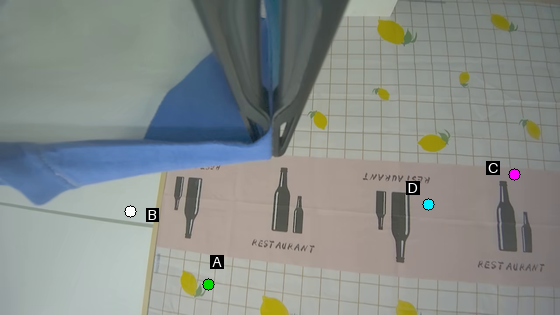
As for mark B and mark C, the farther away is mark B.
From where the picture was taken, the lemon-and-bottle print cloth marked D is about 55.1 cm away.
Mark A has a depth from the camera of 60.5 cm.
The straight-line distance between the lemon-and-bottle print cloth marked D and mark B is 91.2 cm.
